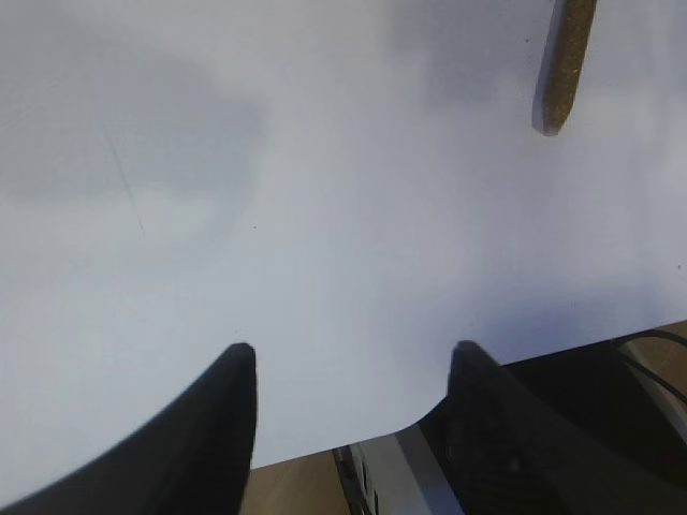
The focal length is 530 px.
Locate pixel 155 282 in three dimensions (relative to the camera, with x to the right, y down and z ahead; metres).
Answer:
(-0.095, 0.022, 0.268)

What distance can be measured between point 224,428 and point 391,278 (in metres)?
0.195

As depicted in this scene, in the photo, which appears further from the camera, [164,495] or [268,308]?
[268,308]

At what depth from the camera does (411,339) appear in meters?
0.291

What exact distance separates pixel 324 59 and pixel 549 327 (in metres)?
0.190

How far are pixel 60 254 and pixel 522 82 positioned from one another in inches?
9.57

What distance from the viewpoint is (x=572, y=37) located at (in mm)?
253

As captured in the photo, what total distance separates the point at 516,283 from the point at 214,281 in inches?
6.41

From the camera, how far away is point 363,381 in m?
0.293

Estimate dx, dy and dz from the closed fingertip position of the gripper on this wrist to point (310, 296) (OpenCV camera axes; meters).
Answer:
(-0.019, -0.002, 0.159)

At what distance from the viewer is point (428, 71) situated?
0.851ft

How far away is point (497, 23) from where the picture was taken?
0.846 ft

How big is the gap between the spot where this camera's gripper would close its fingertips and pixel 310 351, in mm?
169

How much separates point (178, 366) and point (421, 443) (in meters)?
0.465

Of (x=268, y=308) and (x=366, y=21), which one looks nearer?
(x=366, y=21)

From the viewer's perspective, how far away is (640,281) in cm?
29.9

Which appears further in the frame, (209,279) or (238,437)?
(209,279)

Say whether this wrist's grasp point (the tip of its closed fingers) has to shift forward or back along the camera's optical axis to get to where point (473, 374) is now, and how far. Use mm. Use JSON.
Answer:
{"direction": "back", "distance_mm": 19}

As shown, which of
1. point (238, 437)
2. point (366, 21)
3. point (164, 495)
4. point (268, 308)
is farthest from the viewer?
point (268, 308)

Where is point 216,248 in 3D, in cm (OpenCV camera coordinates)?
(-6.4, 0.4, 26.8)

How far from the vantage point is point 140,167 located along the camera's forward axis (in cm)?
25.5

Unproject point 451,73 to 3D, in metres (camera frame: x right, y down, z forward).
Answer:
(0.053, -0.082, 0.261)

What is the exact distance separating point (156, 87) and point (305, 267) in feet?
0.369

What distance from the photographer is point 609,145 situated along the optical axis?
0.912 feet

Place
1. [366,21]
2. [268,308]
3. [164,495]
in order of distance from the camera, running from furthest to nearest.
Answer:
[268,308]
[366,21]
[164,495]

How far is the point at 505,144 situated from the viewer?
0.892 ft

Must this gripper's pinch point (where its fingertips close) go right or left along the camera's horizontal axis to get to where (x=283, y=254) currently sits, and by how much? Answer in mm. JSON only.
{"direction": "left", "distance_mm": 33}
